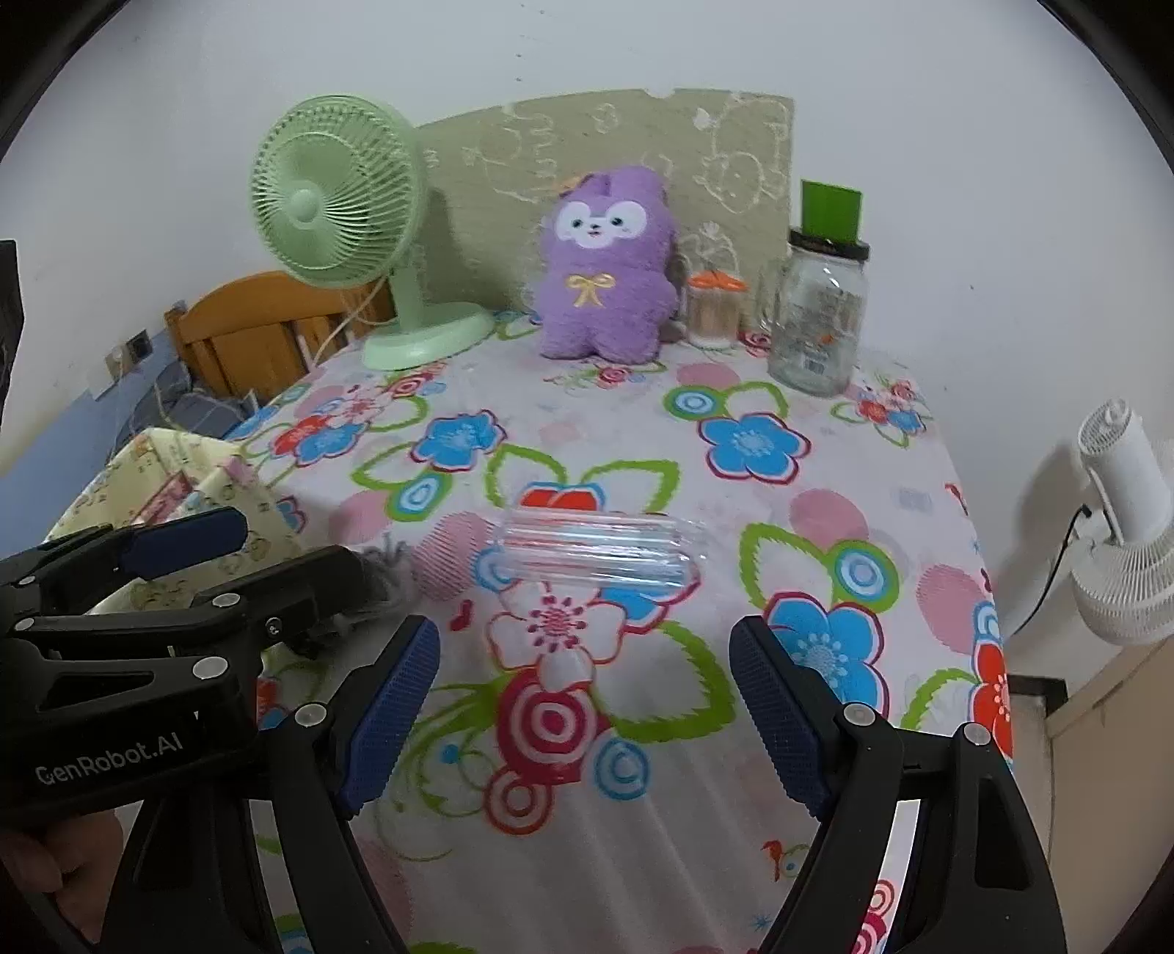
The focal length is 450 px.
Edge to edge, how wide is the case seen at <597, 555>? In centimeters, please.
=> Approx. 3.8 centimeters.
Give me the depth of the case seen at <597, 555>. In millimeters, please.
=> Approx. 219 millimeters.
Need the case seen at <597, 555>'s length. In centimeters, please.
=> Approx. 10.7 centimeters.
